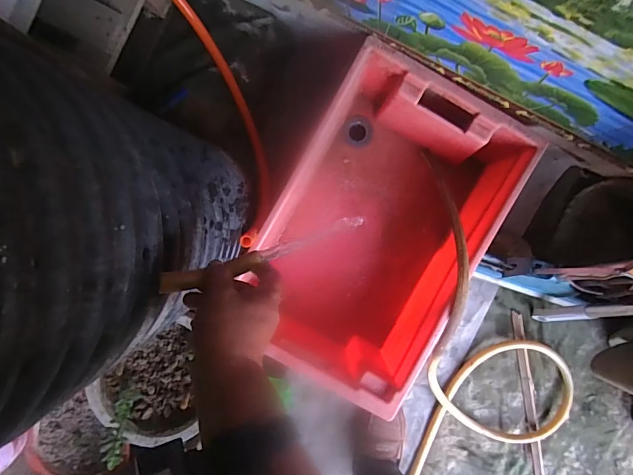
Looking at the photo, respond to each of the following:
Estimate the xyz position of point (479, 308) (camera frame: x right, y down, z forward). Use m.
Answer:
(0.376, 0.164, 0.911)

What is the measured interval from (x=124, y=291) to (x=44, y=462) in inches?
32.47

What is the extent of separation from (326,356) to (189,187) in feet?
1.916

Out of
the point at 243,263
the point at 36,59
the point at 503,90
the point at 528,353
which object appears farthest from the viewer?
the point at 528,353

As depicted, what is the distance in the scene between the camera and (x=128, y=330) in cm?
36.0

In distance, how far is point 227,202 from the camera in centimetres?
60.4

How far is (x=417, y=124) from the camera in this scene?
78.8cm

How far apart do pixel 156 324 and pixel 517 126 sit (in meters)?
0.680

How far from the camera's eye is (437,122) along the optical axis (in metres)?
0.760

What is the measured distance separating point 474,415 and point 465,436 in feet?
0.175

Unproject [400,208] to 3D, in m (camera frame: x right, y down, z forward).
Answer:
(0.191, -0.066, 0.899)

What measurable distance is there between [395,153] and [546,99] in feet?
1.082

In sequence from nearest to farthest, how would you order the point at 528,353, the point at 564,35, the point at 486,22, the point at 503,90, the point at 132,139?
the point at 132,139, the point at 564,35, the point at 486,22, the point at 503,90, the point at 528,353

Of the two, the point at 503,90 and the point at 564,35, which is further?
the point at 503,90

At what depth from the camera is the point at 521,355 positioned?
909 millimetres

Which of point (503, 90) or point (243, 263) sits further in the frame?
point (503, 90)

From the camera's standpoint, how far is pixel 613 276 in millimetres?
610

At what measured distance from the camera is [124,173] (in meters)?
0.322

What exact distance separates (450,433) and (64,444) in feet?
2.802

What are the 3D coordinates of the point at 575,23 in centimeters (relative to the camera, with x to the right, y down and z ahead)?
(29.9, -24.7, 45.6)

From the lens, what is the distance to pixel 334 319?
0.925m

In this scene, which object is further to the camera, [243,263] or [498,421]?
[498,421]

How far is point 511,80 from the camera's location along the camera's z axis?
2.063 feet
